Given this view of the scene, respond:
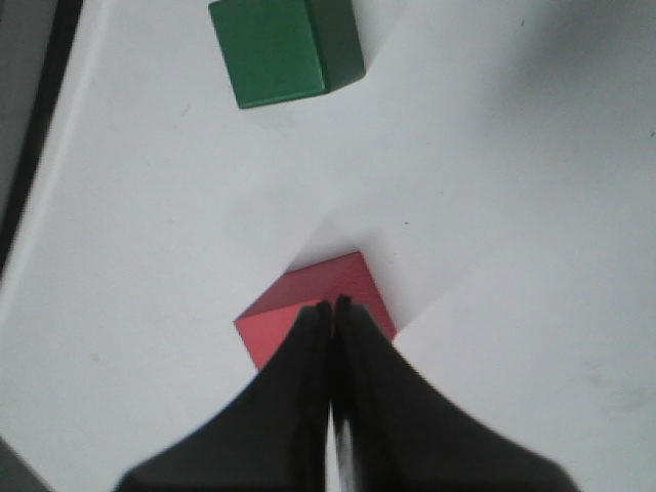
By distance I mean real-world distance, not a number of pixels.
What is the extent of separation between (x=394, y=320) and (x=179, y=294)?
17.2cm

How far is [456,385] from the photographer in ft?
0.990

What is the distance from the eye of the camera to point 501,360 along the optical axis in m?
0.283

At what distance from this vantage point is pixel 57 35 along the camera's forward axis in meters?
0.322

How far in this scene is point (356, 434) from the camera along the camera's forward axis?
7.9cm

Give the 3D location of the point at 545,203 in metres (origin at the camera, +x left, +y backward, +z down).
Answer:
(-0.104, -0.242, -0.010)

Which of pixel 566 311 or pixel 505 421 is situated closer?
pixel 566 311

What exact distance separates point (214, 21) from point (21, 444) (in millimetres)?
602

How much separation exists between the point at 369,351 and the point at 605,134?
0.594ft

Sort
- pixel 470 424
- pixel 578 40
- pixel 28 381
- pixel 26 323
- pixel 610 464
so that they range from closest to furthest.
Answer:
pixel 470 424 < pixel 578 40 < pixel 610 464 < pixel 26 323 < pixel 28 381

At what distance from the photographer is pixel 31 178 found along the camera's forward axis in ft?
1.327

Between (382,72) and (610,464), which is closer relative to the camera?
(382,72)

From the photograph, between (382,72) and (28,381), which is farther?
(28,381)

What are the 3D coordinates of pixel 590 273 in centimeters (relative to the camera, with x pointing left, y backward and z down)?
(-12.7, -24.5, 2.4)

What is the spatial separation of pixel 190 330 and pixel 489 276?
23.7 centimetres

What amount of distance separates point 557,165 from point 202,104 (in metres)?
0.202

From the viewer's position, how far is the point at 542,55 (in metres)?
0.221

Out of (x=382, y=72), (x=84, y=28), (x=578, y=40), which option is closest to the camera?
(x=578, y=40)

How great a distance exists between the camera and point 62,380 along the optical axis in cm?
50.5

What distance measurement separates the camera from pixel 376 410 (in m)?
0.073

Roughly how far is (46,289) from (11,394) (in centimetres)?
19.5

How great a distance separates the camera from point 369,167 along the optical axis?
0.276m

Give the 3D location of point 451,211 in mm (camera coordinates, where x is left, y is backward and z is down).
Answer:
(-64, -264, -6)
